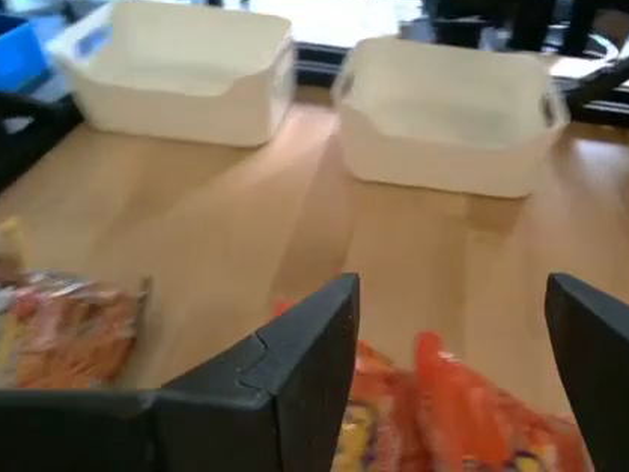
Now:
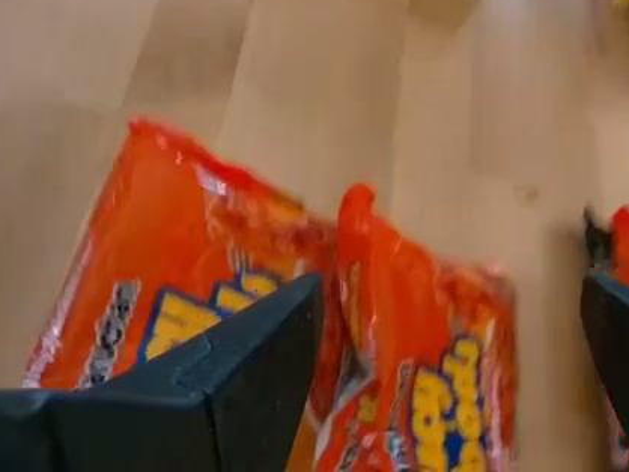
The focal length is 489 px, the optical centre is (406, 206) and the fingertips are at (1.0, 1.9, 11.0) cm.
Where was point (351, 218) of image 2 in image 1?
[421, 354]
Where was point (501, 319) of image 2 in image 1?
[565, 449]
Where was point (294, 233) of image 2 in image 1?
[383, 376]
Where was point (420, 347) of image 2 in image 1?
[482, 450]
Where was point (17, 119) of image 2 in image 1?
[201, 312]
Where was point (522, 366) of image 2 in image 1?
out of view
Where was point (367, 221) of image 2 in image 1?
[433, 354]
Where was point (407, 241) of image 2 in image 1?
[466, 368]
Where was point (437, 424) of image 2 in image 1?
out of view
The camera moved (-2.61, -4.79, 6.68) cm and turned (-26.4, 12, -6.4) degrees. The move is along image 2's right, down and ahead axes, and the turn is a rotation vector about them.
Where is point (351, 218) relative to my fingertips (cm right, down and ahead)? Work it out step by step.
Same point in image 1: (421, 354)
Lens distortion: small
Corrected for the turn = (421, 354) rotated by (26.4, -12, 6.4) degrees = (313, 119)
Parallax in y = 119 - 218 = -99 px
Pixels from centre = 119 - 206 = -87 px
Depth = (focal length * move down - pixels from centre * move ahead) / parallax = (489 * (-4.79) - (-87) * 6.68) / (-99) = (-2342.31 - (-581.16)) / (-99) = -1761.15 / (-99) = 17.8 cm
Right of the camera = (x - centre x) * depth / focal length = (351 - 406) * 17.8 / 489 = -2.0 cm
Down from the camera = (y - centre y) * depth / focal length = (218 - 206) * 17.8 / 489 = 0.4 cm
From the fingertips = (right, down, depth) - fingertips = (-2.0, 0.4, 17.8) - (1.0, 1.9, 11.0) = (-3.0, -1.5, 6.8) cm
If I closed now, would that point be between the fingertips? no
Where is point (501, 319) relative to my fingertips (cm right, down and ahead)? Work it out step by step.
Same point in image 1: (565, 449)
Lens distortion: small
Corrected for the turn = (565, 449) rotated by (26.4, -12, 6.4) degrees = (433, 210)
Parallax in y = 210 - 319 = -109 px
Pixels from centre = 210 - 206 = 4 px
Depth = (focal length * move down - pixels from centre * move ahead) / parallax = (489 * (-4.79) - 4 * 6.68) / (-109) = (-2342.31 - 26.72) / (-109) = -2369.03 / (-109) = 21.7 cm
Right of the camera = (x - centre x) * depth / focal length = (501 - 406) * 21.7 / 489 = 4.2 cm
Down from the camera = (y - centre y) * depth / focal length = (319 - 206) * 21.7 / 489 = 5.0 cm
From the fingertips = (right, down, depth) - fingertips = (4.2, 5.0, 21.7) - (1.0, 1.9, 11.0) = (3.2, 3.1, 10.7) cm
If I closed now, would that point be between the fingertips? no
